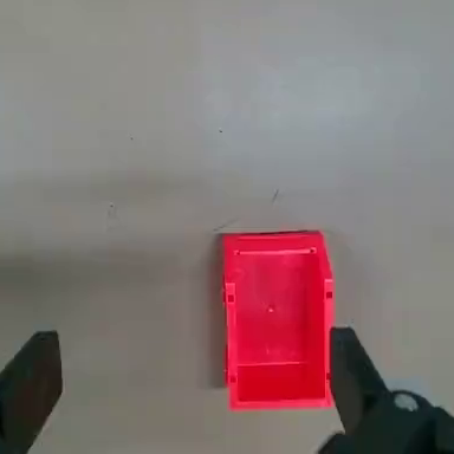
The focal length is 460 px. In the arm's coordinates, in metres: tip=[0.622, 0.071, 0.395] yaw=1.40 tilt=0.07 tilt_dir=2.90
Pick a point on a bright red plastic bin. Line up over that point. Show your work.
Bright red plastic bin: pixel (278, 276)
Where the gripper would land: (216, 202)
Error right in the image ≈ 0.073 m
Error up in the image ≈ -0.086 m
Image right, in the arm's axes = (cos(yaw), sin(yaw)) = (cos(1.40), sin(1.40)) = (0.170, 0.985)
Image up, in the arm's axes = (-sin(yaw), cos(yaw)) = (-0.985, 0.170)
Move = error right · image right + error up · image up = 0.073 · (0.170, 0.985) + (-0.086) · (-0.985, 0.170) = (0.097, 0.057) m
New position = tip + move = (0.622, 0.071) + (0.097, 0.057) = (0.719, 0.128) m
Length of the move = √(0.097² + 0.057²) = 0.113 m
Lined up before moving (within 0.02 m)? 0.113 ≥ 0.02, so no
